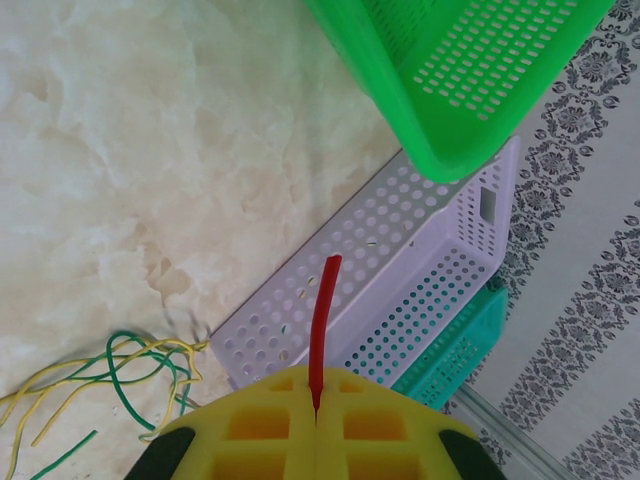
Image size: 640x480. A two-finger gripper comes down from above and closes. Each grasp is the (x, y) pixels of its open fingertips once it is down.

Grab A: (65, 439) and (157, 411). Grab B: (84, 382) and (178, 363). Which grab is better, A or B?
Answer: B

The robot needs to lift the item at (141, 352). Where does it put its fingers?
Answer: [[95, 393], [142, 382]]

